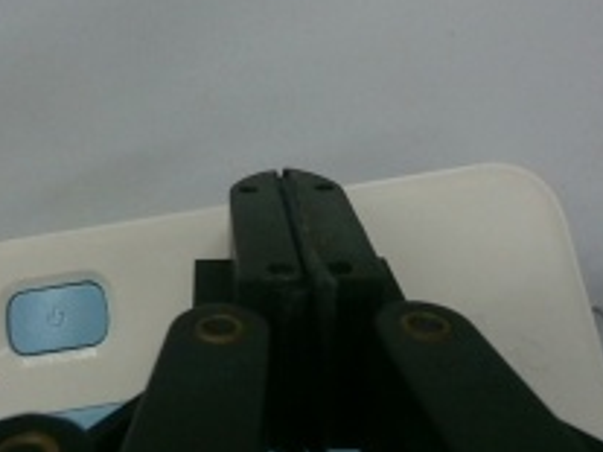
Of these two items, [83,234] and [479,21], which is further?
[479,21]

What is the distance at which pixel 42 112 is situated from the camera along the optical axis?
0.146 metres

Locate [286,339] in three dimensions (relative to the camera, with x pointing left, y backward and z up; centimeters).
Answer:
(0.2, -7.9, -1.4)

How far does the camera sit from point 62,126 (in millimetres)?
146

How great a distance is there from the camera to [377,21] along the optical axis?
6.08 inches

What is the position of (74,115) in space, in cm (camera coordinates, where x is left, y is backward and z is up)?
(5.5, -14.6, 2.7)

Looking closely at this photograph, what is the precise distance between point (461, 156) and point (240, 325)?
95 mm

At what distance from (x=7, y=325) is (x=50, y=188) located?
0.045m

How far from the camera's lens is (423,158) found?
5.94 inches

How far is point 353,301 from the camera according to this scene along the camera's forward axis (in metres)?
0.078

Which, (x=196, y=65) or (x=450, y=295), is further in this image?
(x=196, y=65)

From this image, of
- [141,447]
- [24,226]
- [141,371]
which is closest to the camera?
[141,447]

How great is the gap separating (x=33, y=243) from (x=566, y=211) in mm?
116

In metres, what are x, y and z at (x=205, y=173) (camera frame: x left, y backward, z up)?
(0.023, -0.146, 0.012)

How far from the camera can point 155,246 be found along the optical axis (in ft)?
0.367

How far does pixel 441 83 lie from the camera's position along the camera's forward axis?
0.153 metres

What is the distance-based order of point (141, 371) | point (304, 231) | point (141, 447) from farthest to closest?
point (141, 371), point (304, 231), point (141, 447)

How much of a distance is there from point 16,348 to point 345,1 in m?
0.109

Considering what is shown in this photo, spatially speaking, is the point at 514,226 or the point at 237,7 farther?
the point at 237,7

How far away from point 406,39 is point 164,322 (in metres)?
0.091

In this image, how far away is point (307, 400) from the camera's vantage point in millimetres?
81

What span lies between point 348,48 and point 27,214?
0.283 ft

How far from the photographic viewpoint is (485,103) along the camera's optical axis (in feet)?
0.503
